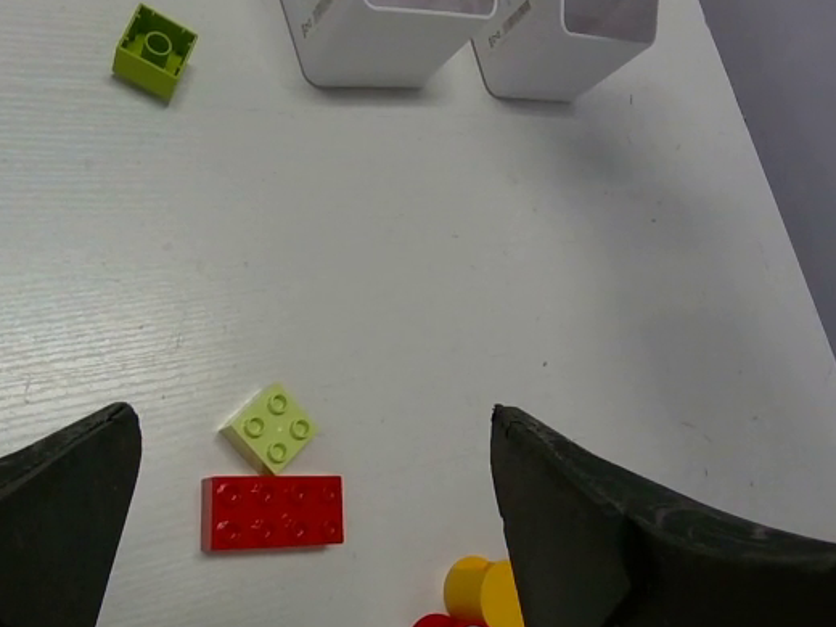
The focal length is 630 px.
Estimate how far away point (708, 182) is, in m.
0.546
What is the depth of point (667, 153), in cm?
52.9
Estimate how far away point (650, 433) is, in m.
0.435
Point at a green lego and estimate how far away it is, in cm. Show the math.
Pixel: (156, 45)
Edges: (137, 85), (170, 19)
Apparent size = √((170 - 137)² + (85 - 19)²) = 74 px
Real size ≈ 3.8 cm
Distance = focal length · real size / apparent size = 630 · 3.8 / 74 = 32.4 cm
